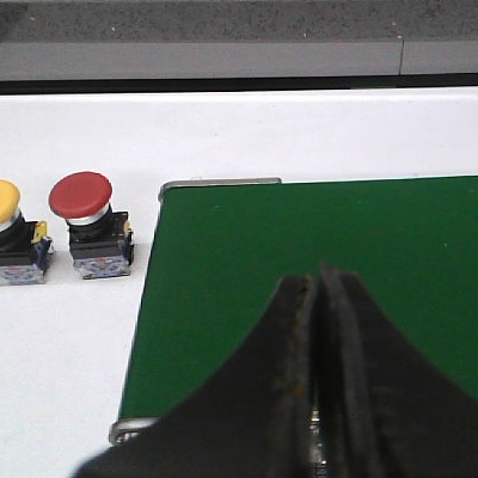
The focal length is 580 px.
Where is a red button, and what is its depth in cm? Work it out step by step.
Position in the image: (80, 195)
Endpoints: (49, 195), (110, 195)
Span in pixels = 110 - 49 = 61 px
Actual span ≈ 3.8 cm
Depth = focal length · actual span / span in pixels = 580 · 3.8 / 61 = 36.1 cm
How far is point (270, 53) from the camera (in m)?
0.539
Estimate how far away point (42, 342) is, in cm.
38.4
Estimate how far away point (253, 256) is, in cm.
34.6
